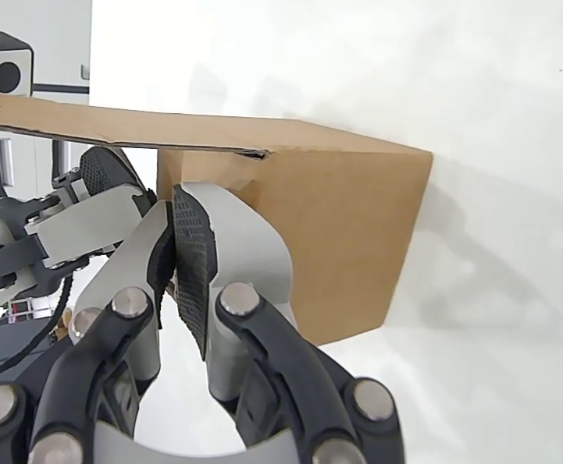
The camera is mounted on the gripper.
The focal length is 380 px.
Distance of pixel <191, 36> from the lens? 27.7 cm.
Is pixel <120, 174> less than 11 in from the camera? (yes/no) Yes.
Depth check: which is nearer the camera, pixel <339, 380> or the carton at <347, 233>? Pixel <339, 380>.
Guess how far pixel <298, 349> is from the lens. 7.8 cm.
